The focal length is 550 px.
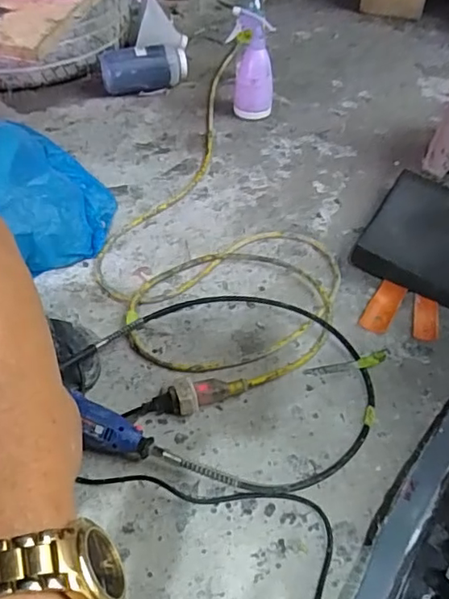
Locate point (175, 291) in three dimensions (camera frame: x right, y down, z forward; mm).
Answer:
(-79, -12, 889)

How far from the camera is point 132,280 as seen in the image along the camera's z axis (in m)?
0.902

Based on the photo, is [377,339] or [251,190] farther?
[251,190]

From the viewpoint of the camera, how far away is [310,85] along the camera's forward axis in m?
1.371

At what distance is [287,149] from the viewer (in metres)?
1.174

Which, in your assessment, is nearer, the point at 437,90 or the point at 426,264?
the point at 426,264

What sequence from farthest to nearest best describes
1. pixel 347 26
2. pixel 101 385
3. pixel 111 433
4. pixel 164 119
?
pixel 347 26 > pixel 164 119 > pixel 101 385 > pixel 111 433

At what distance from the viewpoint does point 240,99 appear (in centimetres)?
123.4

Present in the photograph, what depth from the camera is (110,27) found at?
131.3 centimetres

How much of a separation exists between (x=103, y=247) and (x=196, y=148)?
0.330m

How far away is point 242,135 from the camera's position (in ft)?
3.936

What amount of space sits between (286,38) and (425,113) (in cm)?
46.7

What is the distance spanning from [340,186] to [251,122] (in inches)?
10.94

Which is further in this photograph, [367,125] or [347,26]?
[347,26]

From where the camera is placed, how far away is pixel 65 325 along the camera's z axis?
2.670ft

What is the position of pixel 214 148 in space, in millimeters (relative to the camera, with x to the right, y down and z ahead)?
(-22, -306, 1151)

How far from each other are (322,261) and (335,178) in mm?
244

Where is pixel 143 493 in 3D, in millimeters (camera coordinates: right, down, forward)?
(-100, 240, 665)

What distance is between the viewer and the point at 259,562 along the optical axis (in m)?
0.615

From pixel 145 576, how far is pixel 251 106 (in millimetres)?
978

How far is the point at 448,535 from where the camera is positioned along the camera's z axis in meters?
0.613

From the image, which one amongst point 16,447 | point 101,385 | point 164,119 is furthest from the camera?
point 164,119

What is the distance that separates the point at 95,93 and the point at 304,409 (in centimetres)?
91.7
